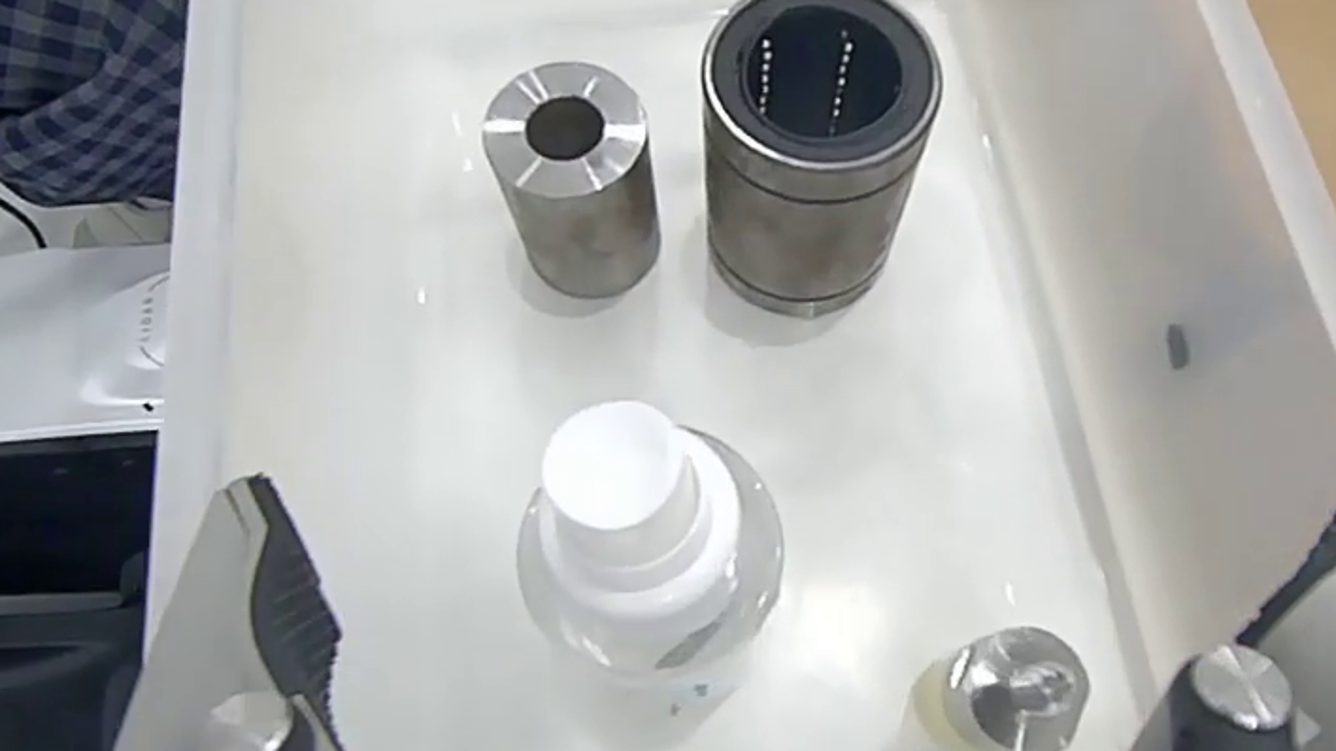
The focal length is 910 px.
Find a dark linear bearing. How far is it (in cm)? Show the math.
Pixel: (827, 151)
Edge pixels: (704, 147), (925, 147)
Size in the image = 925 - 704 = 221 px
Real size ≈ 4.7 cm
Depth = focal length * real size / size in the image = 910 * 4.7 / 221 = 19.4 cm
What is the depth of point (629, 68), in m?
0.27
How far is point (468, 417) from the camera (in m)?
0.24
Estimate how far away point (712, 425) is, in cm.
23.9
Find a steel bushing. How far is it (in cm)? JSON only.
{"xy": [568, 182], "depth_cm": 20.3}
